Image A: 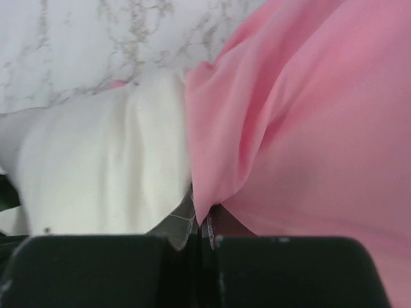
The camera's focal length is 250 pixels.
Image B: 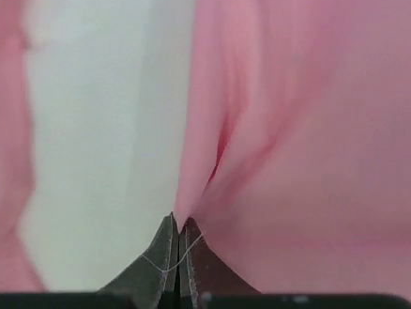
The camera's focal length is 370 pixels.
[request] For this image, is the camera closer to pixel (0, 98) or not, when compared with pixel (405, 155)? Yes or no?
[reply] no
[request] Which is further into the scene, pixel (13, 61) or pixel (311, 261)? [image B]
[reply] pixel (13, 61)
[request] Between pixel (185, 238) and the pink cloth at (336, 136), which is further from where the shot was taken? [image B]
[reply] the pink cloth at (336, 136)
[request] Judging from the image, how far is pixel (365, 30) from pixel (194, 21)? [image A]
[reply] 8.7 inches
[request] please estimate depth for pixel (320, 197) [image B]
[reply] 8.8 inches
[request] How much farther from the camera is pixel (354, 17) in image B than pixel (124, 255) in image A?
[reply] 7.4 inches
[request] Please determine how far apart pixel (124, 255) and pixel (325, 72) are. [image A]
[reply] 7.4 inches
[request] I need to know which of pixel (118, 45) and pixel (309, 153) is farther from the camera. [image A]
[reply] pixel (118, 45)
